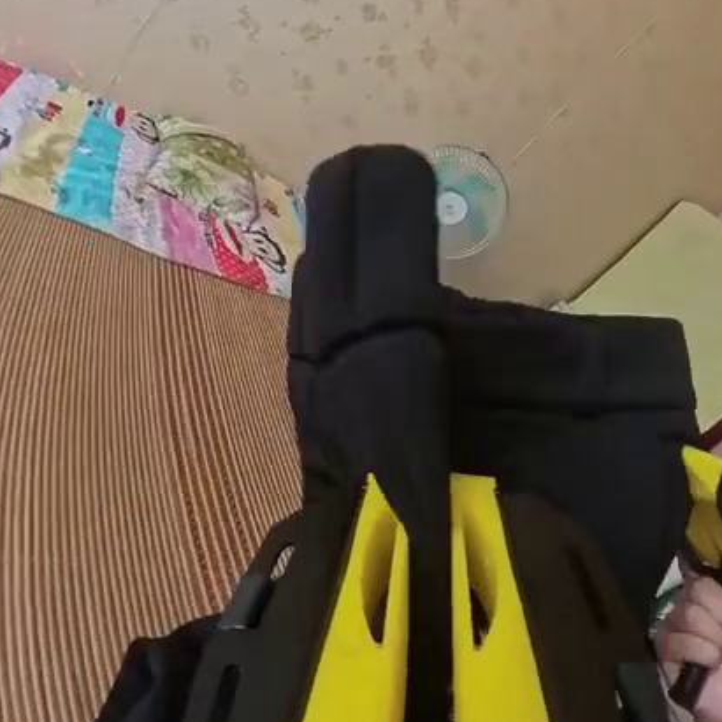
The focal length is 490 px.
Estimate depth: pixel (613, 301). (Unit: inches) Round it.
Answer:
95
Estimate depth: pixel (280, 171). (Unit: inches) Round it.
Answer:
70
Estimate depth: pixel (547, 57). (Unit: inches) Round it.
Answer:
68
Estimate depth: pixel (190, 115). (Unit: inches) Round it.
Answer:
60
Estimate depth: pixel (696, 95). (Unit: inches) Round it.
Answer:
76
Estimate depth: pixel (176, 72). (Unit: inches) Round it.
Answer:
56
